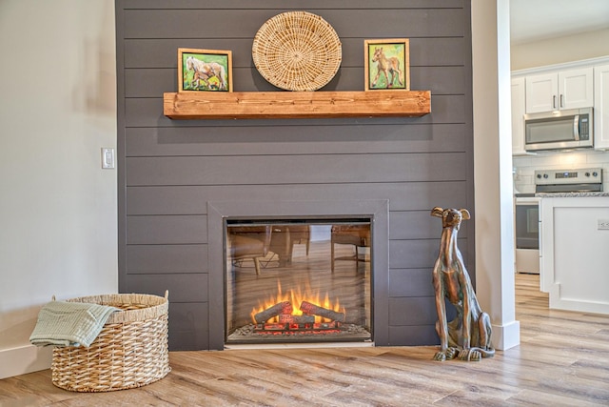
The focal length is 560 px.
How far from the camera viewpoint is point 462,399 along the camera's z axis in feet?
7.19

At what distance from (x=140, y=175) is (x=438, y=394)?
183 centimetres

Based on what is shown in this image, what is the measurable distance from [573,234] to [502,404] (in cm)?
244

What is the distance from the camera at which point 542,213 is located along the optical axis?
436cm

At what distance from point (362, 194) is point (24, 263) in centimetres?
172

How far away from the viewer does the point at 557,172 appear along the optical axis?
6168 mm

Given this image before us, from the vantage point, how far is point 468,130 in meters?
3.04

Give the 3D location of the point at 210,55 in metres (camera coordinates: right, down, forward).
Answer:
(-0.49, -0.77, 2.93)

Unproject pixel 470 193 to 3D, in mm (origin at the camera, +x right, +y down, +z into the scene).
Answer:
(901, -57, 3047)

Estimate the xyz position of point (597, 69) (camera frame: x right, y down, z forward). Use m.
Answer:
(2.95, -1.35, 5.66)

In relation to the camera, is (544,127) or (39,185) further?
(544,127)

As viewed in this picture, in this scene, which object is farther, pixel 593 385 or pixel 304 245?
pixel 304 245

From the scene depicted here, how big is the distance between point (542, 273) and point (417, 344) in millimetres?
1918

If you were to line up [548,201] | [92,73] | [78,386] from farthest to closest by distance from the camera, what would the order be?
[548,201] > [92,73] > [78,386]

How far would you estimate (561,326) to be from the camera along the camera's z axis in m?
3.58

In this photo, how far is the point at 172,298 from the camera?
9.77 ft

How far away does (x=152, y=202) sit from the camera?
2.98 meters

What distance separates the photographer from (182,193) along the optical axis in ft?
9.80

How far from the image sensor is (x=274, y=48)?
2949 millimetres

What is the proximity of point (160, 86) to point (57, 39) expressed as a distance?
0.54 meters

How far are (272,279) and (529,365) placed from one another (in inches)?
53.7

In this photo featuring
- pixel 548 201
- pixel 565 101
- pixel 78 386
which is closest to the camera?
pixel 78 386

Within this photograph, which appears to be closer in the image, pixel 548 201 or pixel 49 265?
pixel 49 265
